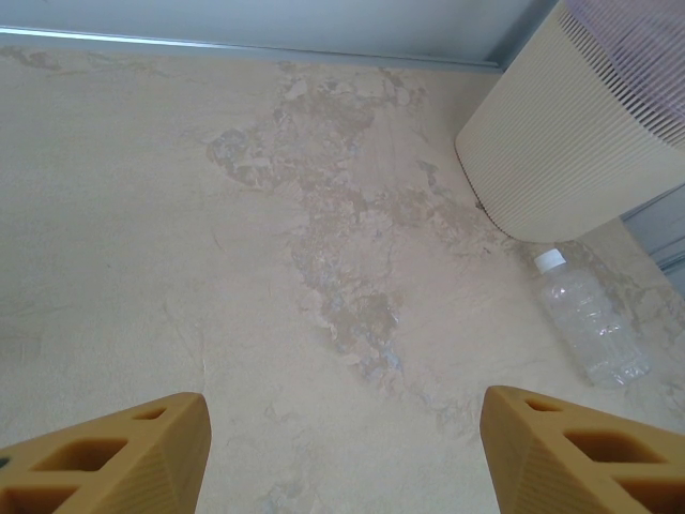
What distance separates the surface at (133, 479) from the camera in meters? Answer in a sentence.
Measured from the camera, the surface at (133, 479) is 0.063 m away.
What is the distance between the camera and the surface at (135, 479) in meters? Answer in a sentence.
The scene depth at the surface at (135, 479) is 0.063 m.
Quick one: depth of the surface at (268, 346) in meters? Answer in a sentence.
The camera is separated from the surface at (268, 346) by 0.343 m.
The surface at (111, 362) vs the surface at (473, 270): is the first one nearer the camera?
yes
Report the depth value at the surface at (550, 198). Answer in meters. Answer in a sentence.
The scene depth at the surface at (550, 198) is 0.486 m.
